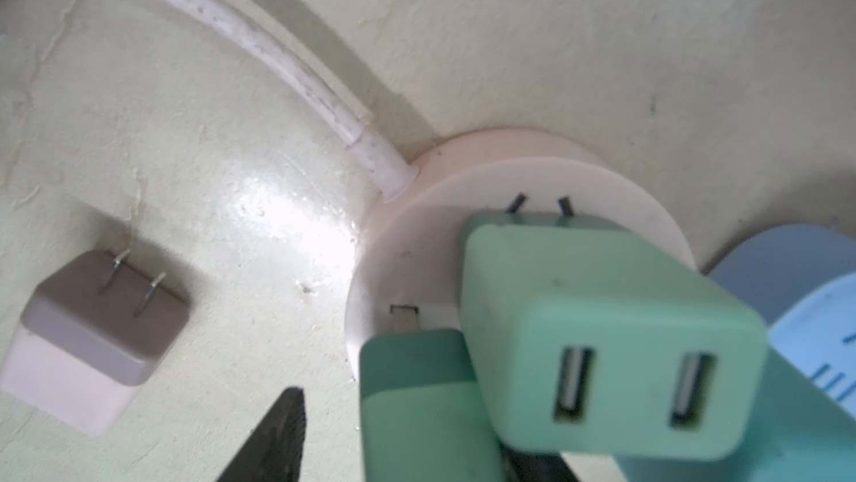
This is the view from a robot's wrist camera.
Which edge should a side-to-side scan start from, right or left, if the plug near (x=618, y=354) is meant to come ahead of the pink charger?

right

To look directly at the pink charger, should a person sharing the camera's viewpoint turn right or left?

left

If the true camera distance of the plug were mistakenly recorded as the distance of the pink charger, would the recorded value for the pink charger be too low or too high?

too low

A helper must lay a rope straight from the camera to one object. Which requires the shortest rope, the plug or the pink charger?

the plug

